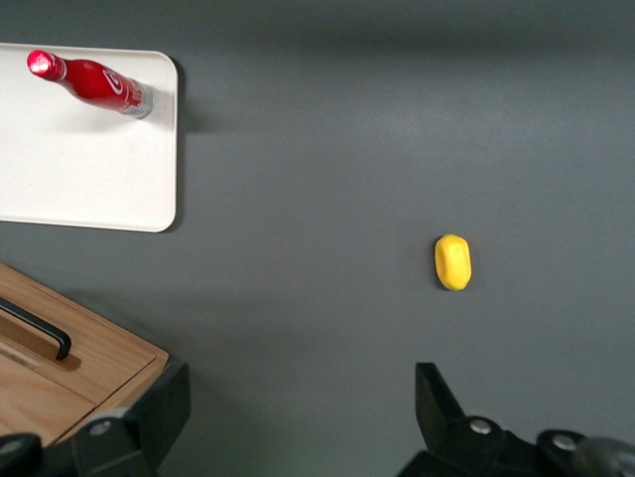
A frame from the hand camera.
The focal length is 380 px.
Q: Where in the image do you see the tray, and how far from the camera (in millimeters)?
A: <89, 169>, 586 mm
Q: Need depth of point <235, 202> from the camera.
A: 584 mm.
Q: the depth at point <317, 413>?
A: 626 mm.
